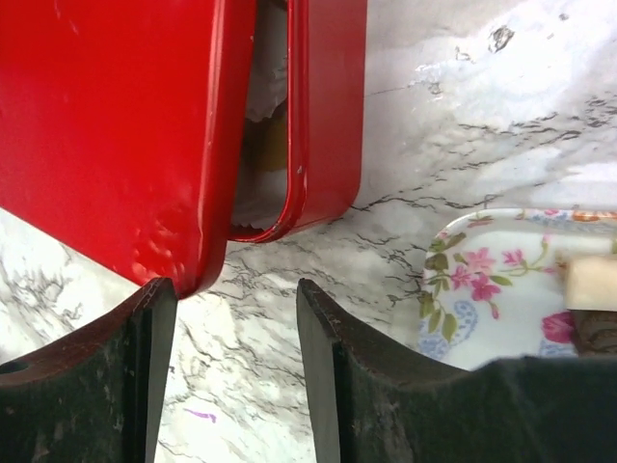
Projected onto the approach axis, the distance from the fingertips to the red plastic lid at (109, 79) comes to 0.064 m.
Distance from the fingertips to the floral tray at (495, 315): 0.099 m.
To line up with the red plastic lid, the gripper must shift left.
